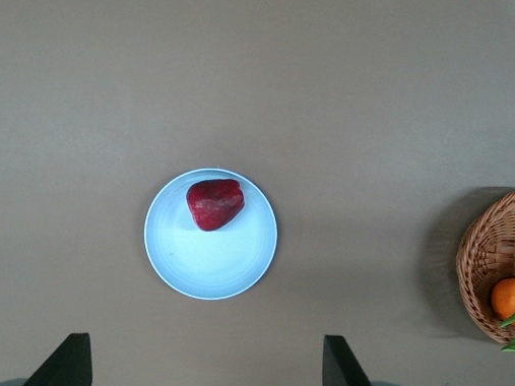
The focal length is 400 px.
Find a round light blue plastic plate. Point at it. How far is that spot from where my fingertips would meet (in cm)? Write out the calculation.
Where the fingertips would meet: pixel (207, 358), depth ≈ 16.4 cm
Round light blue plastic plate: pixel (213, 265), depth ≈ 60.8 cm
Forward = object depth - fingertip depth = 60.8 - 16.4 = 44.4 cm
Right of the fingertips ≈ -1.7 cm
Down from the fingertips ≈ 2.4 cm
Total distance = √(forward² + right² + down²) = √(44.4² + (-1.7)² + 2.4²) = 44.5 cm
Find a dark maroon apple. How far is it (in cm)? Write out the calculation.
Position in the image: (215, 200)
Edge pixels: (191, 212), (241, 192)
Span in pixels = √((241 - 191)² + (212 - 192)²) = 54 px
Actual span ≈ 7.7 cm
Distance = focal length · actual span / span in pixels = 400 · 7.7 / 54 = 57.0 cm
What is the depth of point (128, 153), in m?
0.602
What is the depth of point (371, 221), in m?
0.616
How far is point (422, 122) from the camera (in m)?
0.606
